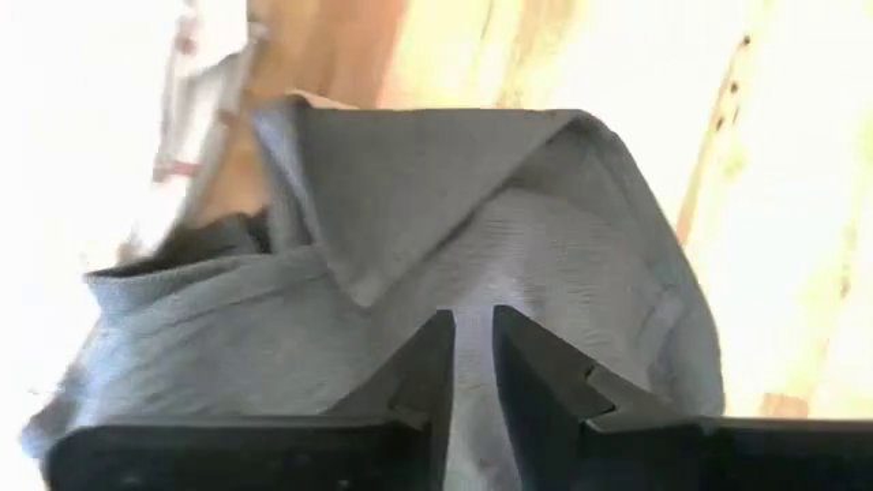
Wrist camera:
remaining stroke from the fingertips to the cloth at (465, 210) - 9.0 centimetres
